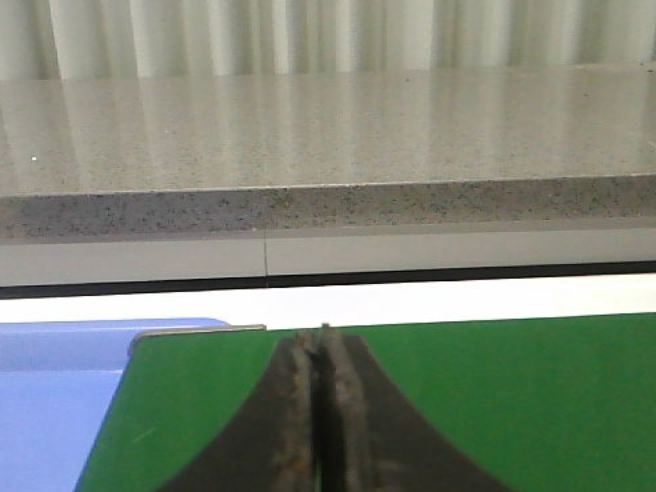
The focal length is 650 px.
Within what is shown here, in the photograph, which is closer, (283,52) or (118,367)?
(118,367)

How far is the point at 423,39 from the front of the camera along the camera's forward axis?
103.6 centimetres

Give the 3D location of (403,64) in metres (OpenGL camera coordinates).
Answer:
(0.121, 0.292, -1.048)

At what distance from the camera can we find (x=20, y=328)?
0.457m

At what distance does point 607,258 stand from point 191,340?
1.297ft

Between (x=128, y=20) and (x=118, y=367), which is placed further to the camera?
(x=128, y=20)

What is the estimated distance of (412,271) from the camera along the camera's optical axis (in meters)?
0.588

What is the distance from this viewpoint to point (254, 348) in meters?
0.362

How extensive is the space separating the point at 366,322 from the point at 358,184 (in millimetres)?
113

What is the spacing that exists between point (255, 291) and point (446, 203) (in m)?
0.180

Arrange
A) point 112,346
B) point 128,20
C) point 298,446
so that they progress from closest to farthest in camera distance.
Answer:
point 298,446, point 112,346, point 128,20

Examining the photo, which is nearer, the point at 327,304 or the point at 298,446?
the point at 298,446

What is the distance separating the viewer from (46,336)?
0.454 m

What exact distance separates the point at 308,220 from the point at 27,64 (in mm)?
705

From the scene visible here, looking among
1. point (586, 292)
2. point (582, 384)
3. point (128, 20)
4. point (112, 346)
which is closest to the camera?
point (582, 384)

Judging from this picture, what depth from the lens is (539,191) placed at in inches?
21.64

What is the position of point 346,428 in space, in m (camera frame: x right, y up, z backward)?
(0.002, -0.023, -0.084)

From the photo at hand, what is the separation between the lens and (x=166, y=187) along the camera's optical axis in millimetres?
541

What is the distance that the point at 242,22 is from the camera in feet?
3.355

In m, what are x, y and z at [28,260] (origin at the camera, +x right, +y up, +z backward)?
(-0.255, -0.012, -0.557)

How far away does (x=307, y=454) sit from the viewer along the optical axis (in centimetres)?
7.7

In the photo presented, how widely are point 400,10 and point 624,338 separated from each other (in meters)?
0.789
